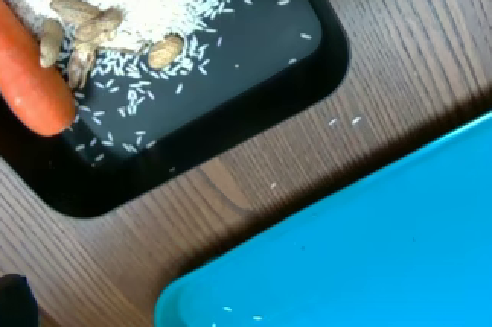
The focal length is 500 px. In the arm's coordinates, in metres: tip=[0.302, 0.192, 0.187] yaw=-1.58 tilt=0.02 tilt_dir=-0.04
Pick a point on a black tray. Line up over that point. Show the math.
Black tray: pixel (274, 70)
Going straight down, the gripper lands at: (270, 38)
Error right in the image ≈ 0.003 m
Error up in the image ≈ -0.019 m
Image right, in the arm's axes = (cos(yaw), sin(yaw)) = (cos(-1.58), sin(-1.58)) = (-0.009, -1.000)
Image up, in the arm's axes = (-sin(yaw), cos(yaw)) = (1.000, -0.009)
Move = error right · image right + error up · image up = 0.003 · (-0.009, -1.000) + (-0.019) · (1.000, -0.009) = (-0.019, -0.003) m
New position = tip + move = (0.302, 0.192) + (-0.019, -0.003) = (0.283, 0.189) m
Length of the move = √((-0.019)² + (-0.003)²) = 0.019 m
Already lined up (within 0.02 m)? 0.019 < 0.02, so yes
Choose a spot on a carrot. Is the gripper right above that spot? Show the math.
Carrot: pixel (34, 90)
Going straight down, the gripper lands at: (270, 38)
Error right in the image ≈ -0.122 m
Error up in the image ≈ -0.022 m
Image right, in the arm's axes = (cos(yaw), sin(yaw)) = (cos(-1.58), sin(-1.58)) = (-0.009, -1.000)
Image up, in the arm's axes = (-sin(yaw), cos(yaw)) = (1.000, -0.009)
Move = error right · image right + error up · image up = -0.122 · (-0.009, -1.000) + (-0.022) · (1.000, -0.009) = (-0.021, 0.122) m
New position = tip + move = (0.302, 0.192) + (-0.021, 0.122) = (0.281, 0.314) m
Length of the move = √((-0.021)² + 0.122²) = 0.124 m
Lined up (within 0.02 m)? 0.124 ≥ 0.02, so no
